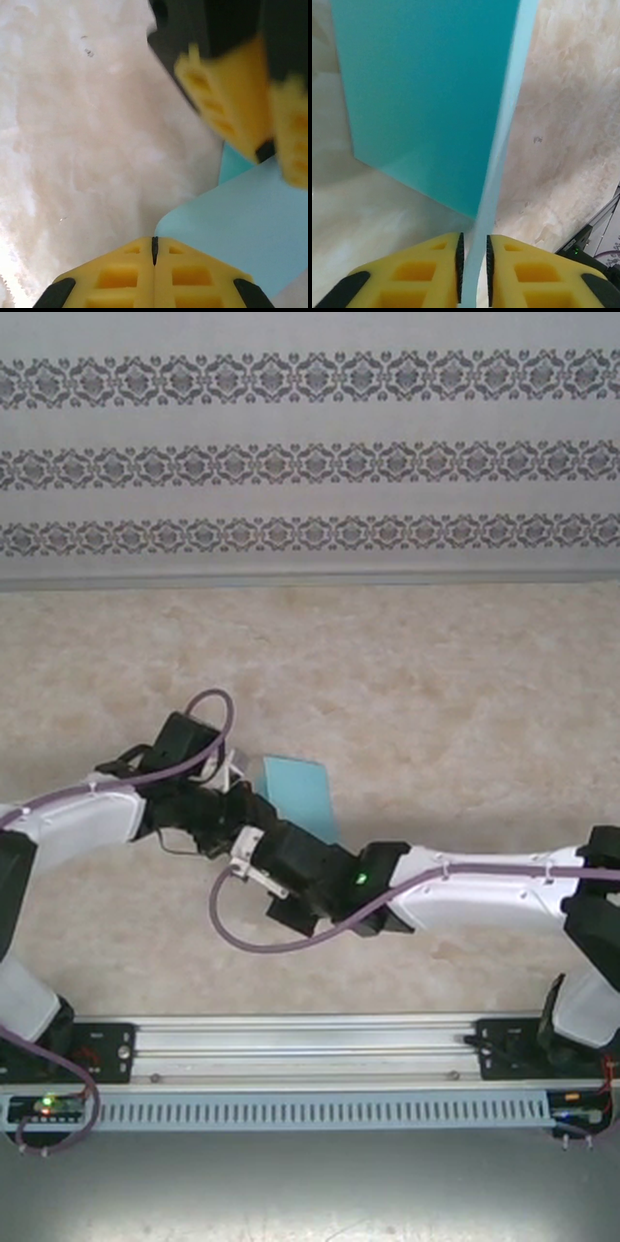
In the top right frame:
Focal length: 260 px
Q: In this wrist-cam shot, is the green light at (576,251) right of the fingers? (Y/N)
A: Y
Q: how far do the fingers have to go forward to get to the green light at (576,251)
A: About 252mm
